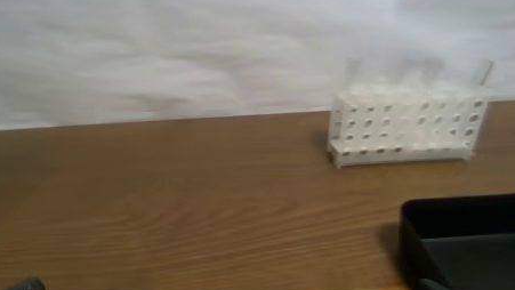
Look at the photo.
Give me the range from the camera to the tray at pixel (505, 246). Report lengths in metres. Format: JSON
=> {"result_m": 0.339}
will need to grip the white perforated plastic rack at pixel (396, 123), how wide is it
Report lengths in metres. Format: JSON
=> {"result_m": 0.093}
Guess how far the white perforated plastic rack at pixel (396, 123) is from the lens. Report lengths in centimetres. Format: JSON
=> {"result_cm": 44.8}
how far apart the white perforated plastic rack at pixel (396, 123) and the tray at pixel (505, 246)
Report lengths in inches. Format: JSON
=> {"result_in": 6.8}
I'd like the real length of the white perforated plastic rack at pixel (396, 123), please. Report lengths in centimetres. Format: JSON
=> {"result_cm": 18.8}
